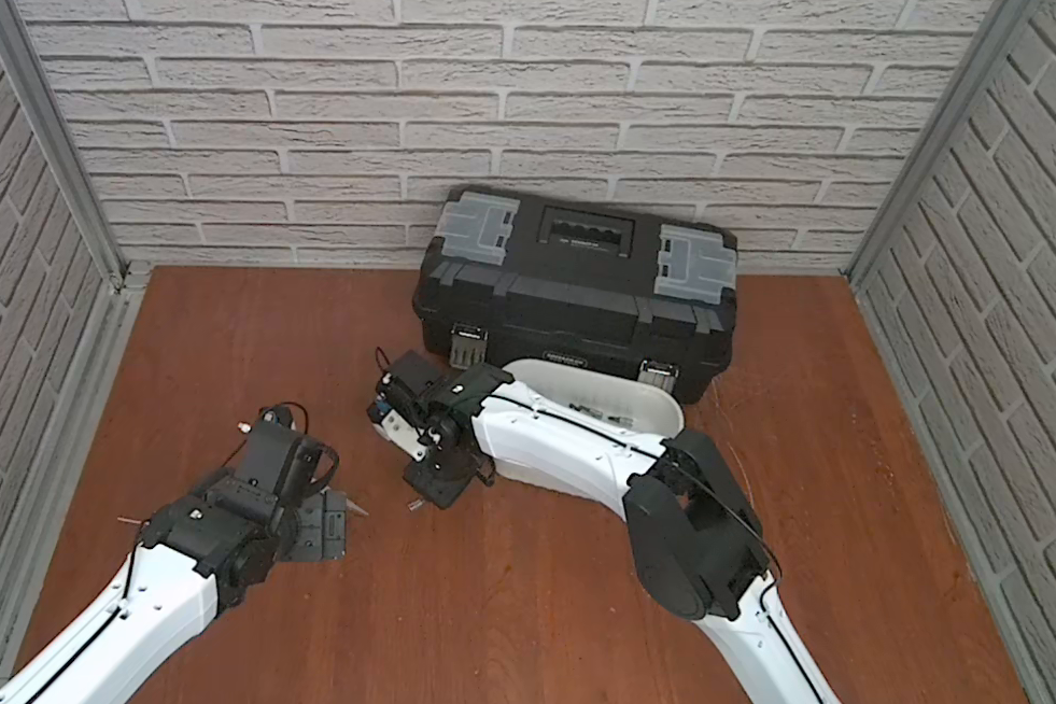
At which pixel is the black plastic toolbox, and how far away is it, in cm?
(506, 277), 97.8 cm
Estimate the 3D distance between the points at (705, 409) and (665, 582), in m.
0.510
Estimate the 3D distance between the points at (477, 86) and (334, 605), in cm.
67.1
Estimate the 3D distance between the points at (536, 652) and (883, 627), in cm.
39.5
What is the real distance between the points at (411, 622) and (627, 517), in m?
0.393
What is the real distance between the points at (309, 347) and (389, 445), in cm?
28.4
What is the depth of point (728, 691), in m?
0.842
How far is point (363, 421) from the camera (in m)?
0.926
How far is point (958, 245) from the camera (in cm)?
103.1
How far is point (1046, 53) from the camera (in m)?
0.880
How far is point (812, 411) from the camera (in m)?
1.071
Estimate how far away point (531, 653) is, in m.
0.865
